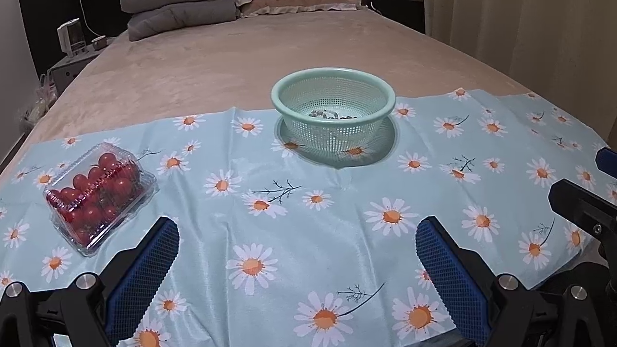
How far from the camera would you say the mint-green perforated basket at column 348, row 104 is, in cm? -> Looks like 58.4 centimeters.
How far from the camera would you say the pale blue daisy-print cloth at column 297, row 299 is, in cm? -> Looks like 27.6 centimeters.
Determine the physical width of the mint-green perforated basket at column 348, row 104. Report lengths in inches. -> I'd put it at 6.8 inches.
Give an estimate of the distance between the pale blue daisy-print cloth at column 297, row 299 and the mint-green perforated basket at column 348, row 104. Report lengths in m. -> ~0.400 meters
